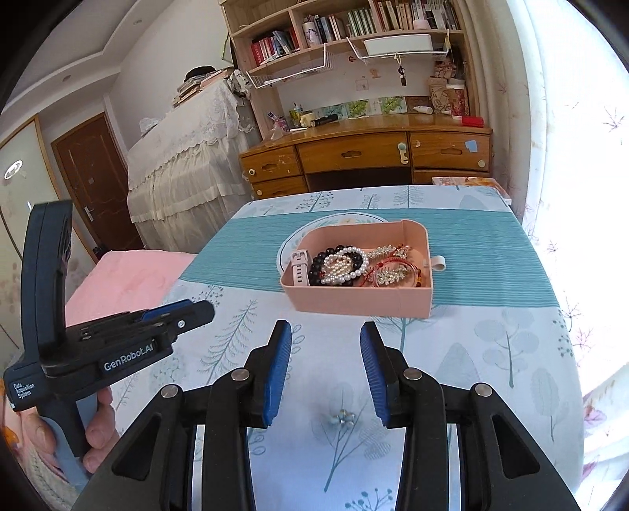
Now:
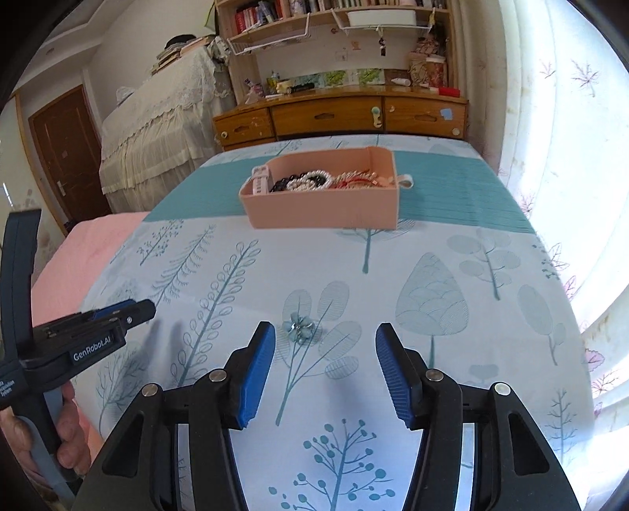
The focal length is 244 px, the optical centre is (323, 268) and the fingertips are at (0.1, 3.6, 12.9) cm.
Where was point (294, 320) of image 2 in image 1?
[340, 415]
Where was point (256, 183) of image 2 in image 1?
[296, 270]
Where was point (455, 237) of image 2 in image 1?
[481, 323]
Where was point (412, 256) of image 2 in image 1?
[442, 348]
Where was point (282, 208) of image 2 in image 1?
[323, 298]
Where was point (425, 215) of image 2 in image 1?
[456, 298]
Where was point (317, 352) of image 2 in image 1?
[357, 438]
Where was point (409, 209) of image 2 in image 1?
[442, 291]
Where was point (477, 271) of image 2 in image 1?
[498, 359]
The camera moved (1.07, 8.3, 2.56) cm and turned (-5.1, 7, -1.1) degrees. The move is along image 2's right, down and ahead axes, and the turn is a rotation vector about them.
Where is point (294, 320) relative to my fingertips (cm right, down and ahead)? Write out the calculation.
Match in image 1: (340, 415)
Lens distortion: too large to triangulate
Estimated depth ≈ 21.2 cm
Right of the camera = (x − centre x) × depth / focal length = (294 − 323) × 21.2 / 244 = -2.5 cm
Down from the camera = (y − centre y) × depth / focal length = (320 − 268) × 21.2 / 244 = 4.5 cm
Offset = (right, down, depth) − fingertips = (-2.5, 4.5, 21.2) − (0.1, 3.6, 12.9) = (-2.6, 0.9, 8.3) cm
Would the fingertips close on that exact spot? no
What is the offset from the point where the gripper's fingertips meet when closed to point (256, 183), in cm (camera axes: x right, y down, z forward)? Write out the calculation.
Match in image 1: (296, 270)
Lens distortion: too large to triangulate
Estimated depth ≈ 32.4 cm
Right of the camera ≈ -9.5 cm
Down from the camera ≈ -12.1 cm
Offset = (right, down, depth) − fingertips = (-9.5, -12.1, 32.4) − (0.1, 3.6, 12.9) = (-9.6, -15.7, 19.5) cm
Would the fingertips close on that exact spot? no
